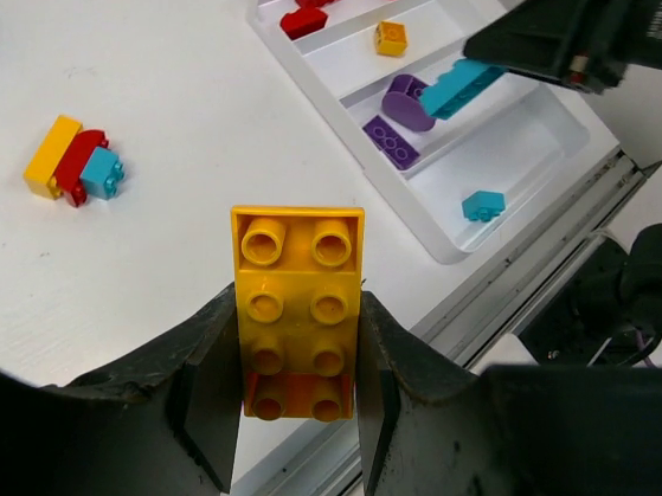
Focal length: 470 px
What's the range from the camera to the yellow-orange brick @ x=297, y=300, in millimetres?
119 millimetres
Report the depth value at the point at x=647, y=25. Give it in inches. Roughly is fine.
11 inches
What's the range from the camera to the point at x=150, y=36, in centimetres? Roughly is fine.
47 centimetres
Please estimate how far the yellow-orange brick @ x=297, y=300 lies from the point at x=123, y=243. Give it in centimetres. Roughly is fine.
32 centimetres
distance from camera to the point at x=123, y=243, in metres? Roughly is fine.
0.39 metres
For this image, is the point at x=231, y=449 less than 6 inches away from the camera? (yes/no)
yes
